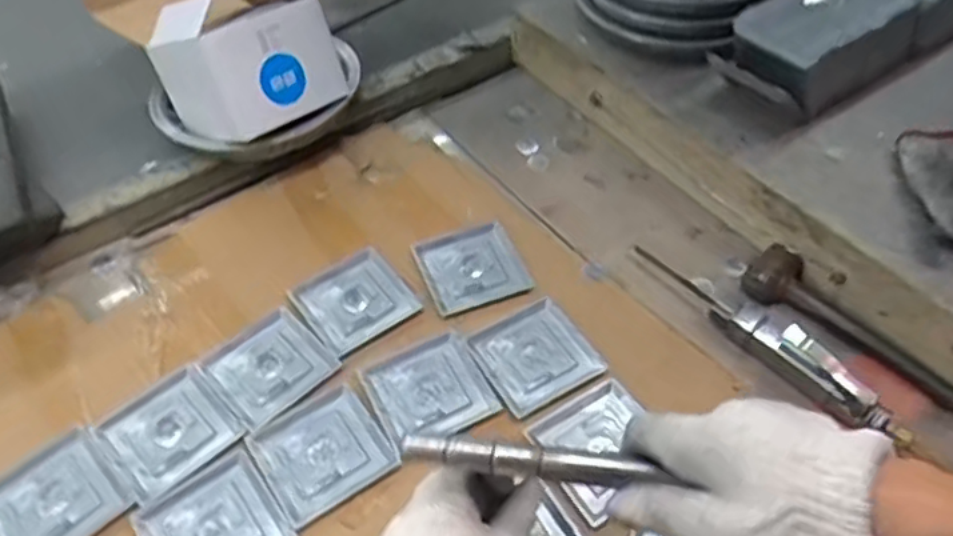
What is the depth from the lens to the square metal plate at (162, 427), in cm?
60.6
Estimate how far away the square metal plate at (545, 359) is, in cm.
64.0
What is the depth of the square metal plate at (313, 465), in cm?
59.0
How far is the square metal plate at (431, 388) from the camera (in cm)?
62.3
